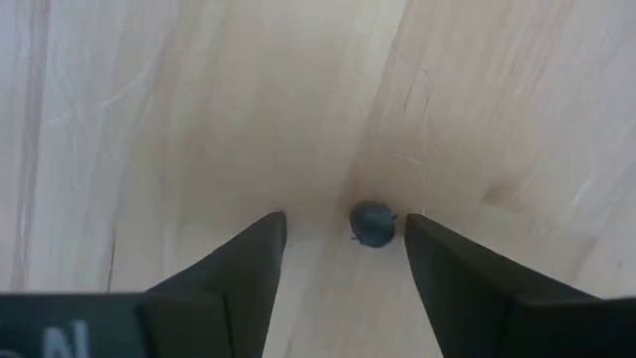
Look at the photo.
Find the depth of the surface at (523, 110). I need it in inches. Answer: 4 inches
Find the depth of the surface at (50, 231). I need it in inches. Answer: 4 inches
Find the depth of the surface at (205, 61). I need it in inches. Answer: 4 inches
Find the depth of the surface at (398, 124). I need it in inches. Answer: 4 inches
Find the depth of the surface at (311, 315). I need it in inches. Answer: 5 inches
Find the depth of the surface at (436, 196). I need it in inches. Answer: 4 inches
